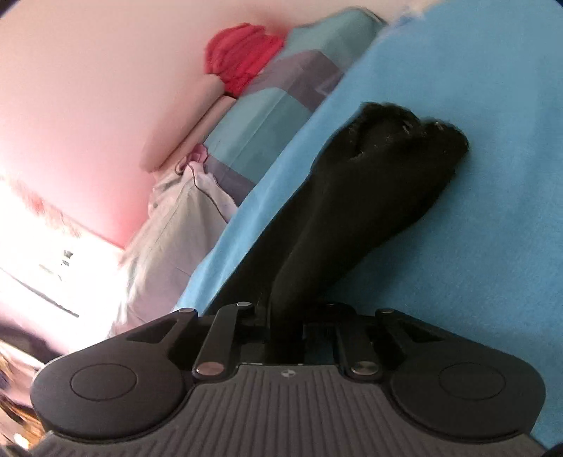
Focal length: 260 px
What distance separates the spot @ (355, 207) from the camera?
around 9.4 cm
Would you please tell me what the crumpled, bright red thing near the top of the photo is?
A bunched-up piece of cloth
Depth reading at the bright blue bed sheet @ (474, 246)?
around 10.0 cm
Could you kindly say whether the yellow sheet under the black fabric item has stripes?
The sheet is blue, not yellow, and looks plain
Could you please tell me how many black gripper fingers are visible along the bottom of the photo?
Two
